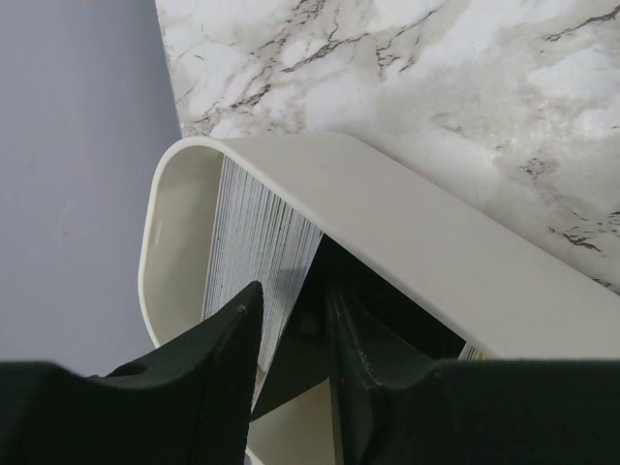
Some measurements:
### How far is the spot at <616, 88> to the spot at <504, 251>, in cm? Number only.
6.0

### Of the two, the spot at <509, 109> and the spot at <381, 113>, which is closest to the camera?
spot at <509, 109>

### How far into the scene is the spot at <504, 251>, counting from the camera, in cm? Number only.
13.4

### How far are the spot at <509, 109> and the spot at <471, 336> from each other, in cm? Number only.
9.4

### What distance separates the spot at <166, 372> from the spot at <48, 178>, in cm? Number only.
21.7

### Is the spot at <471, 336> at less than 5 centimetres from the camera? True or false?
false

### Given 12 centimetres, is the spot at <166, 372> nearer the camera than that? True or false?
true

